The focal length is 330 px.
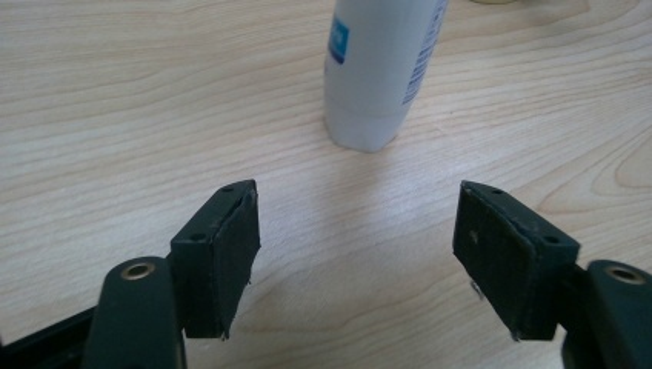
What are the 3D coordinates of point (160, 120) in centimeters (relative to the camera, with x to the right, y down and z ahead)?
(-7.5, -2.9, 15.1)

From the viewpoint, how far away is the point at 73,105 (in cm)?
15.1

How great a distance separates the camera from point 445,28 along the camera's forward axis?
0.206m

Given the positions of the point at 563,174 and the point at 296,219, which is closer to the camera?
the point at 296,219

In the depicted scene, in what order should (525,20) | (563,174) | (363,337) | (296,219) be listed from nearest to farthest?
(363,337)
(296,219)
(563,174)
(525,20)

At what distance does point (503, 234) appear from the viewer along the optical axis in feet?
0.249

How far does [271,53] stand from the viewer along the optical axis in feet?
0.594

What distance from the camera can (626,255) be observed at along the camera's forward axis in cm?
13.4

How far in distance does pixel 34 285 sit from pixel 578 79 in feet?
0.896

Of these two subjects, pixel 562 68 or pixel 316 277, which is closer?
pixel 316 277

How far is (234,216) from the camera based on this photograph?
79 millimetres

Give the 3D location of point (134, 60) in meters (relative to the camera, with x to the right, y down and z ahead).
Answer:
(-0.098, -0.064, 0.170)

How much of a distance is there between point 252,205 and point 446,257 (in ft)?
0.256

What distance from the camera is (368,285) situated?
0.120m

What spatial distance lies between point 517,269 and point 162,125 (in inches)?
5.76

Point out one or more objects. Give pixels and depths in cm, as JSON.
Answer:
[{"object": "tube", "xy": [380, 69], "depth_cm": 11.0}]

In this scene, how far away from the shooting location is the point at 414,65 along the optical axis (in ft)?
0.361

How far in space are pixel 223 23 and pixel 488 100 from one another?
0.502 ft
